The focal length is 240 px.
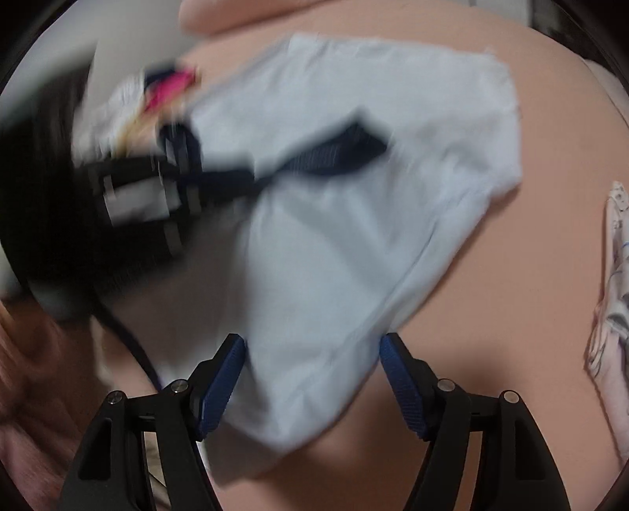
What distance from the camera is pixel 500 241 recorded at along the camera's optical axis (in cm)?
10.1

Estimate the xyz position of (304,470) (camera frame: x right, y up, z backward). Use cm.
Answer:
(-0.6, -10.0, -9.4)

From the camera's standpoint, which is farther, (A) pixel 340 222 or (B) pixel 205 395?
(A) pixel 340 222

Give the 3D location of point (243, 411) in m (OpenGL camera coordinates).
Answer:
(-0.036, -0.068, -0.103)

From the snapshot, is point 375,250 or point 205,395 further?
point 375,250

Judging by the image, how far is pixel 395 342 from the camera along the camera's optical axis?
3.73 inches

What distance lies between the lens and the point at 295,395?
0.332 ft

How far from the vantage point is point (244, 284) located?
12.7 centimetres

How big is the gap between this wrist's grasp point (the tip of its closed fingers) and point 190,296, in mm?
81

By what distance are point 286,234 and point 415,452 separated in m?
0.13

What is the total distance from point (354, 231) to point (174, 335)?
0.403 feet

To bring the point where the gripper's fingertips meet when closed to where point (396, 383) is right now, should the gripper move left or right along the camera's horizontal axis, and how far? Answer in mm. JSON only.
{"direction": "right", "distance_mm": 30}

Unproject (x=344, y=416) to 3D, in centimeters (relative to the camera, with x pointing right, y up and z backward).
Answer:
(1.4, -6.6, -9.9)

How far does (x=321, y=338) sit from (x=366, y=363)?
0.92 inches

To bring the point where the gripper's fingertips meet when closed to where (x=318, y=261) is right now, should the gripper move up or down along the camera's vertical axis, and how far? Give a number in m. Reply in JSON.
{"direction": "up", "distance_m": 0.043}

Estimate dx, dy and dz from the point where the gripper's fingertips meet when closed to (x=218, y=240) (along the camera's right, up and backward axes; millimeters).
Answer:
(-60, 57, -9)

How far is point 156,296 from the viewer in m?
0.14

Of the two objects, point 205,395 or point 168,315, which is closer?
point 205,395

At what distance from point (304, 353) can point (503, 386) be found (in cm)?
10.0

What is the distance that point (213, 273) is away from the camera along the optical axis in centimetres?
13.5

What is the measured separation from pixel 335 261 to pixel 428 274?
44mm

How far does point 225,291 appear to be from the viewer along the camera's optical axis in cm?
13.0

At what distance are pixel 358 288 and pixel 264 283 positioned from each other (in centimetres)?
4.8

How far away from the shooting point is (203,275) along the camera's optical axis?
13.6 centimetres

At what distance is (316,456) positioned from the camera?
0.10 m
